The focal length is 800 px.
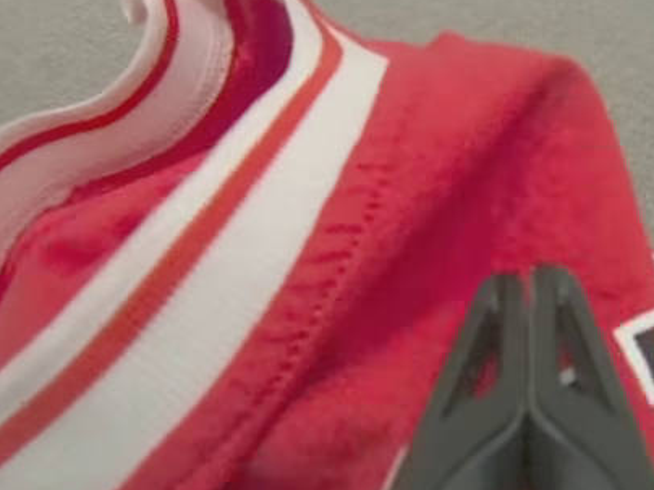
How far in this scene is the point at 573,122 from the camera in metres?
0.12

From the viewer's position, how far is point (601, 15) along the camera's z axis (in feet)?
0.94

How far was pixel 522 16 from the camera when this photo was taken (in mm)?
296

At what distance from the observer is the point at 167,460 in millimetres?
107
